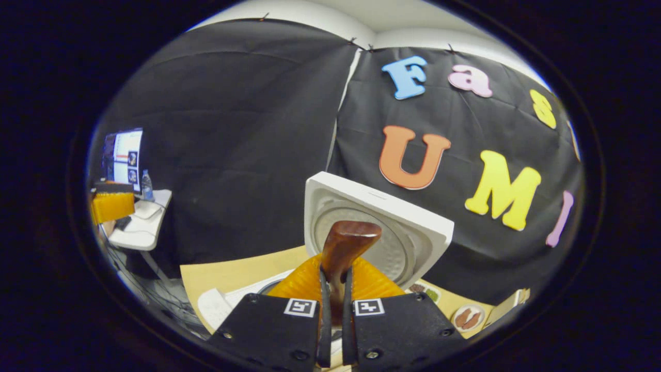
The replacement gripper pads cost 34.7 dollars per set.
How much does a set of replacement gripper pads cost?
34.7 dollars
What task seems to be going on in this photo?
Handling an object with a gripper
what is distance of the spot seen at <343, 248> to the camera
In camera coordinates, the spot seen at <343, 248> has a depth of 9.3 cm.
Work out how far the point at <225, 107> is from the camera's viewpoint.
The point at <225, 107> has a depth from the camera of 67.8 cm.
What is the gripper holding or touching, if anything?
The gripper is holding a smooth, dark brown object that looks wooden.
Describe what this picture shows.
A fisheye view shows a black gripper with orange fingers holding a brown object in front of a pale, square-edged item, with black cloth and colorful letters behind.
